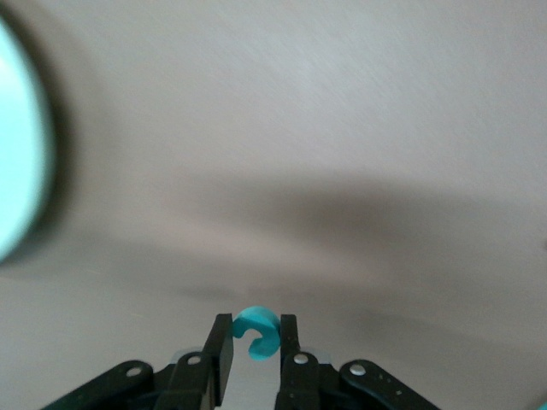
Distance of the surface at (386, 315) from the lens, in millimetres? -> 198 mm.
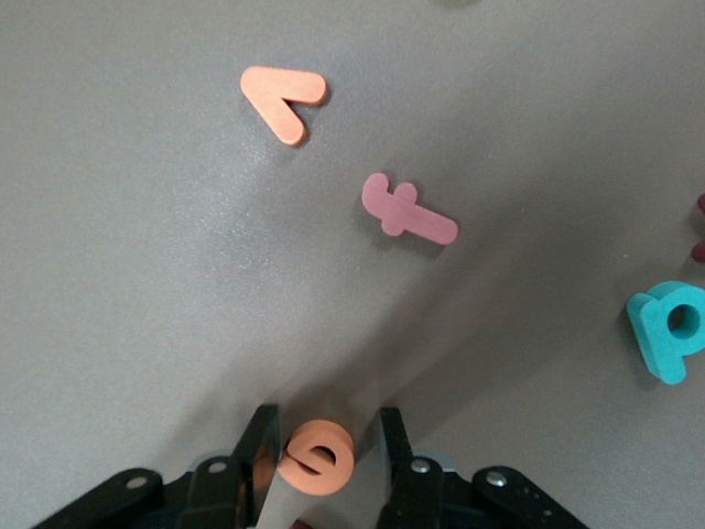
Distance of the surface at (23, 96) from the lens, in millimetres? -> 138 mm.
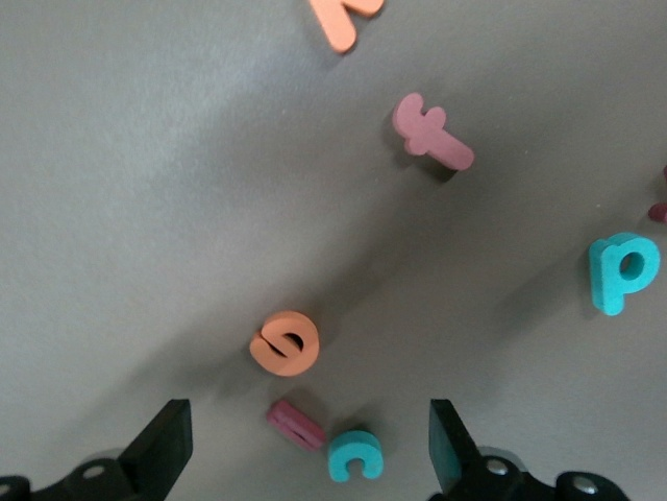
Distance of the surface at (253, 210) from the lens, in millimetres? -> 151 mm.
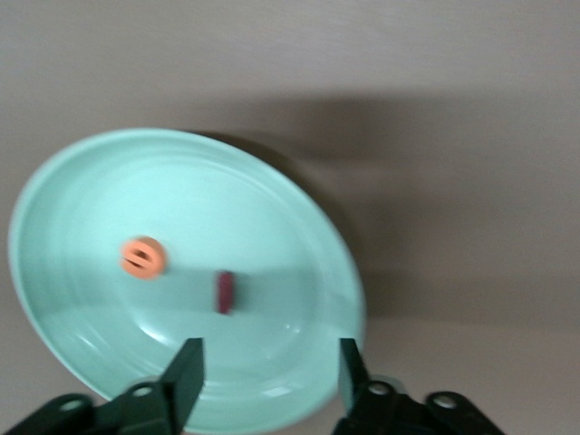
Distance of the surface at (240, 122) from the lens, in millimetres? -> 176 mm.
